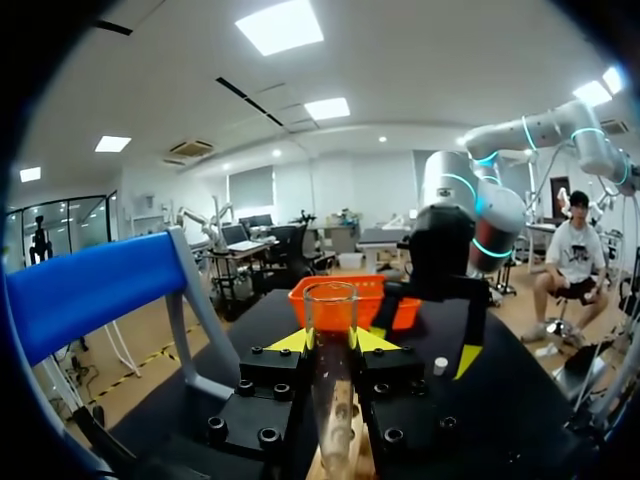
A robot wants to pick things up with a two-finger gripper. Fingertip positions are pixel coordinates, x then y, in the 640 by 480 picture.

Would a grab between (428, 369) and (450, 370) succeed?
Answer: Yes

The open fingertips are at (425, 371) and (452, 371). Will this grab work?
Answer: Yes

